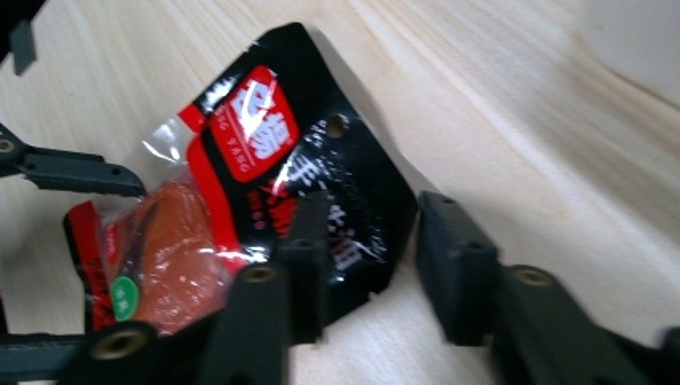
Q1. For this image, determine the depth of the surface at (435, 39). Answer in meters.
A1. 0.125 m

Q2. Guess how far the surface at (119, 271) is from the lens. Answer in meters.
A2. 0.141 m

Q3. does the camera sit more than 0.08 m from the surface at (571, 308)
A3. no

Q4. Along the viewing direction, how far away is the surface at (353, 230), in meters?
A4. 0.101 m

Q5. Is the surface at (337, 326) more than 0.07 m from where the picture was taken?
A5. yes

